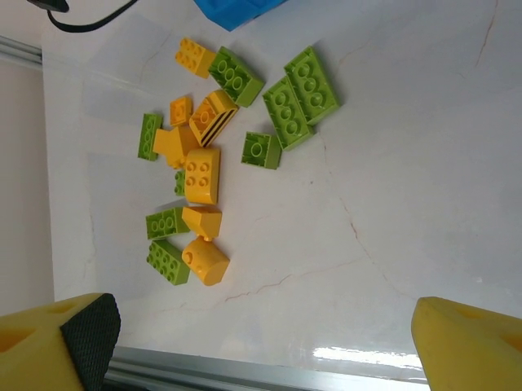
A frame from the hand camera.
Q: Would you say the loose legos is left or right of the gripper?
A: left
Q: would 20 inches of forward travel leave the gripper short of the loose legos
A: no
